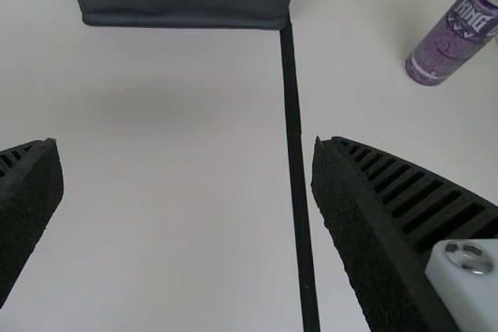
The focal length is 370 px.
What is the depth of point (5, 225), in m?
0.081
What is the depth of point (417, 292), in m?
0.062
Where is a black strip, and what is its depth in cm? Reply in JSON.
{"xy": [311, 325], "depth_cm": 38.1}
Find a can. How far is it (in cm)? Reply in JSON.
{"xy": [479, 15], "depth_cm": 38.3}
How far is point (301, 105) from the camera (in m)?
0.488
